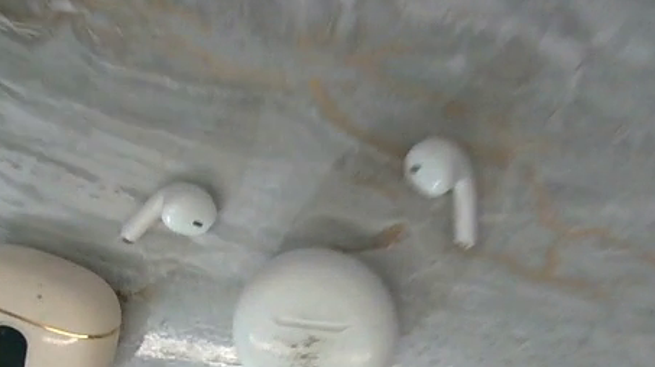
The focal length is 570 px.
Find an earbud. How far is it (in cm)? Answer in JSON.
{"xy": [438, 166], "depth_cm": 15.5}
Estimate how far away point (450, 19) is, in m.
0.15
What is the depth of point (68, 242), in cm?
18.6
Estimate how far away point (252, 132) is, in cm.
16.9
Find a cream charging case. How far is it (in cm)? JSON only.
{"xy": [33, 318], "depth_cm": 16.8}
